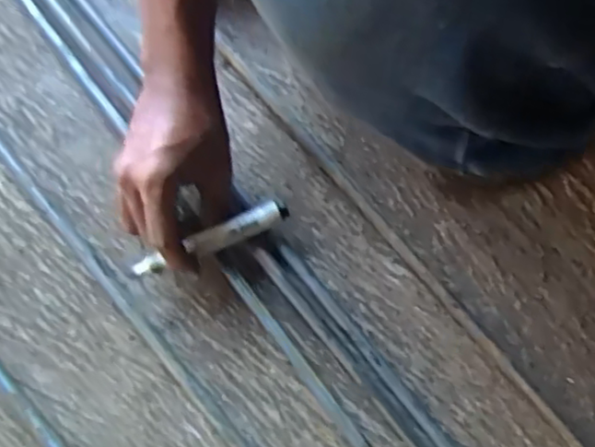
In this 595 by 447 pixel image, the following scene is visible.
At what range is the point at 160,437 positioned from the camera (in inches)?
19.24

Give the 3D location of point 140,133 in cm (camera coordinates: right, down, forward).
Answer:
(-10.4, -5.8, 47.3)

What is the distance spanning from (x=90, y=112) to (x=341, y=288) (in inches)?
10.16

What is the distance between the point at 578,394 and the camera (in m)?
0.45

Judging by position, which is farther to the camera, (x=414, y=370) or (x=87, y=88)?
(x=87, y=88)

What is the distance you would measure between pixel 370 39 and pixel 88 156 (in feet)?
1.48

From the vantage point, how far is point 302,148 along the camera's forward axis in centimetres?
55.6

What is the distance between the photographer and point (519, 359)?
0.46 metres

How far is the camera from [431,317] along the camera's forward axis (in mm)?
489

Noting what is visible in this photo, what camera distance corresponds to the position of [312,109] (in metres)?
0.57

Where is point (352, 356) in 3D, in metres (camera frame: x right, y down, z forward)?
(0.043, 0.101, 0.473)

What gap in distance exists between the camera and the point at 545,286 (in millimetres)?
488

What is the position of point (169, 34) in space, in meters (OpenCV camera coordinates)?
(-0.079, -0.119, 0.456)

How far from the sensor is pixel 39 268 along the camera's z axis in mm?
544

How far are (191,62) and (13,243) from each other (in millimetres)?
219

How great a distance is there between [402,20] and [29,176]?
1.576 ft

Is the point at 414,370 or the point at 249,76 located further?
the point at 249,76

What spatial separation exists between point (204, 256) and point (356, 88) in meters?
0.34

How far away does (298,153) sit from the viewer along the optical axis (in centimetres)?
55.7

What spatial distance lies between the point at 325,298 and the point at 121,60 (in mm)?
271

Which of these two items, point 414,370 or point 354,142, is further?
point 354,142
